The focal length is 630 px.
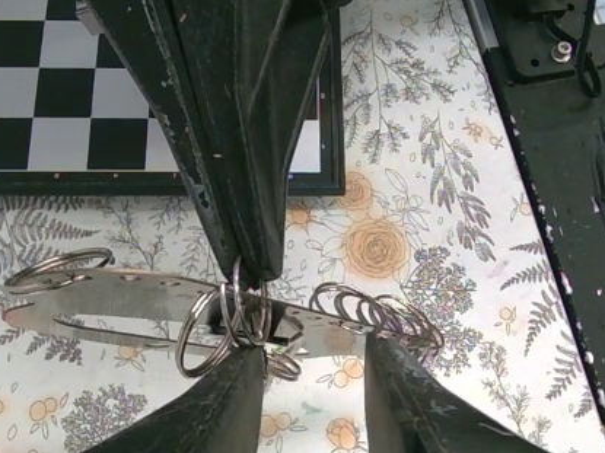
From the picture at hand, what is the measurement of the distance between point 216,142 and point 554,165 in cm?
34.5

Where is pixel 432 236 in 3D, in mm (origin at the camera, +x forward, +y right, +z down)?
(403, 84, 7)

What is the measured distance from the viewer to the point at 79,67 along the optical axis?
1.357 ft

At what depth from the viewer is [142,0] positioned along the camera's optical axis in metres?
0.126

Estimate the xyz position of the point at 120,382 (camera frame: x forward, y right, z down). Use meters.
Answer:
(0.366, -0.107, 0.092)

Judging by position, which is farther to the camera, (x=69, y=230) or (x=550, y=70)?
(x=550, y=70)

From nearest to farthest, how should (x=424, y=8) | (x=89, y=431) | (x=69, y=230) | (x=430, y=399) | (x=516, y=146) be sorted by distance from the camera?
(x=430, y=399), (x=89, y=431), (x=69, y=230), (x=516, y=146), (x=424, y=8)

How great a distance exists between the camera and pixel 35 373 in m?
0.366

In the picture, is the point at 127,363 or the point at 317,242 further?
the point at 317,242

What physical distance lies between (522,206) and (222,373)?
34.1 centimetres

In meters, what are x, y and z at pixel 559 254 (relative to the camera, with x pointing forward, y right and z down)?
(0.400, 0.166, 0.018)

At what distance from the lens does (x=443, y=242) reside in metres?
0.401

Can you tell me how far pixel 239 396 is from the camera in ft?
0.349

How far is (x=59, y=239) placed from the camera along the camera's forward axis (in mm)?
395

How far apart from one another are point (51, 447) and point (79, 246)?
121 mm

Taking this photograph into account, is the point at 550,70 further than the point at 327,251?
Yes

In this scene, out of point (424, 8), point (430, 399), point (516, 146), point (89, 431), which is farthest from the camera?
point (424, 8)

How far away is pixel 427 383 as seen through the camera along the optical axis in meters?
0.108

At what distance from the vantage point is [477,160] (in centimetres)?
42.2

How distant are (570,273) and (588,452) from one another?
111 millimetres

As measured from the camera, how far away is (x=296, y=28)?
0.171 metres

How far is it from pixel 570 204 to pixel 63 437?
13.69 inches

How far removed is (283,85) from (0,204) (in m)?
0.302
